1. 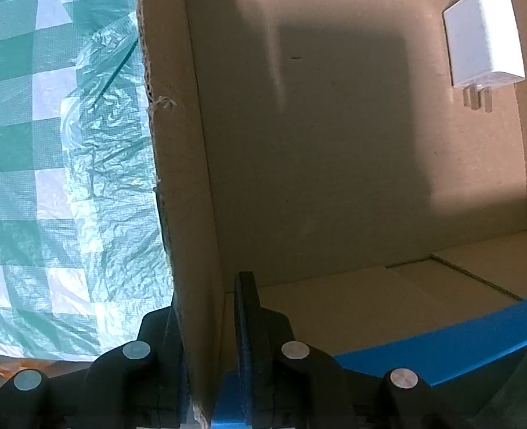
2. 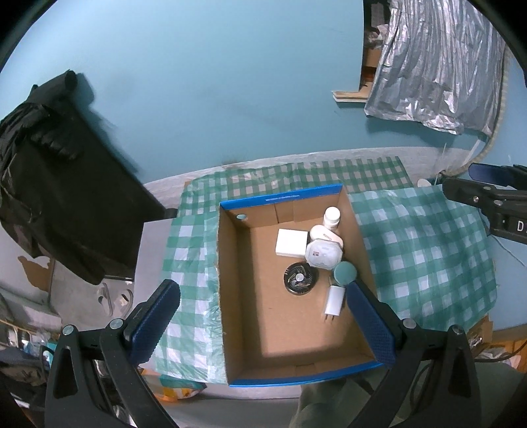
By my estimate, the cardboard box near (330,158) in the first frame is 179 mm from the camera.
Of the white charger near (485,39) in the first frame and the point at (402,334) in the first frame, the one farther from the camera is the white charger near (485,39) in the first frame.
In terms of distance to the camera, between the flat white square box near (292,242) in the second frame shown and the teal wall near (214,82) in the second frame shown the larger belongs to the teal wall.
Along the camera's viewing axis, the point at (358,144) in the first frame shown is 180 mm out.
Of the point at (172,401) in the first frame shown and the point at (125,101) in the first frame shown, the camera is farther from the point at (125,101) in the first frame shown.
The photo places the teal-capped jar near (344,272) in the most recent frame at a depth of 303 mm.
